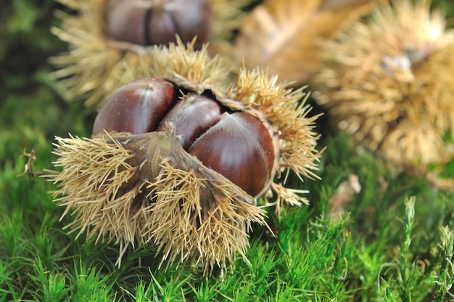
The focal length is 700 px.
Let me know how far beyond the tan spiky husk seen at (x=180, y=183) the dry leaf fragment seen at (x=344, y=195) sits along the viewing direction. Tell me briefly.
50 millimetres behind.
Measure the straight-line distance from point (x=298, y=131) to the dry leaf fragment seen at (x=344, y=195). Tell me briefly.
Somewhere around 42 millimetres.
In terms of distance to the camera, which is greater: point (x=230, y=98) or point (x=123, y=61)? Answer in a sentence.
It would be point (x=123, y=61).
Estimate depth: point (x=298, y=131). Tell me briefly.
Roughly 215 millimetres from the viewpoint.
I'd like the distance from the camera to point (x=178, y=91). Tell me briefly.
Roughly 217 millimetres.
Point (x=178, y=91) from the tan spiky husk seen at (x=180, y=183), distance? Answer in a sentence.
My estimate is 35 millimetres.
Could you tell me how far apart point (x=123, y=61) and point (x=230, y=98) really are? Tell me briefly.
Roughly 68 millimetres.
